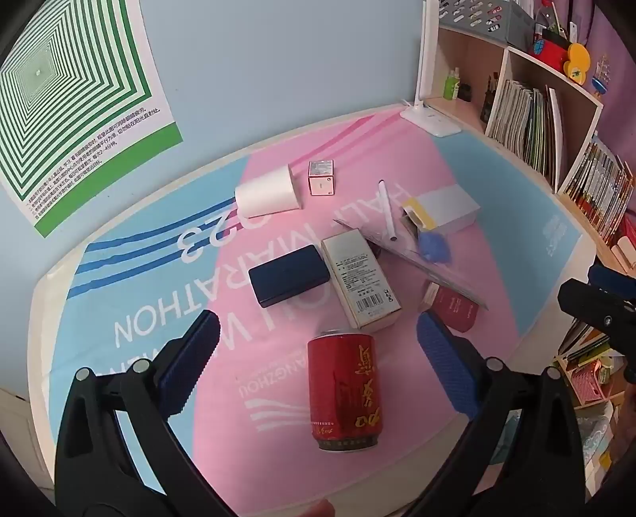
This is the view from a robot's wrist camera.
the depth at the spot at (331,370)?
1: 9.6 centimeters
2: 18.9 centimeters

2

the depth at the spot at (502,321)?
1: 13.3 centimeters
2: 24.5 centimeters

2

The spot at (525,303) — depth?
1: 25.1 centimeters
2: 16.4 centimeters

1

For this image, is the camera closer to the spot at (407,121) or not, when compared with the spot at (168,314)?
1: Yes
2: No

2

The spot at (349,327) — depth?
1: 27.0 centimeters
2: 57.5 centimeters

1

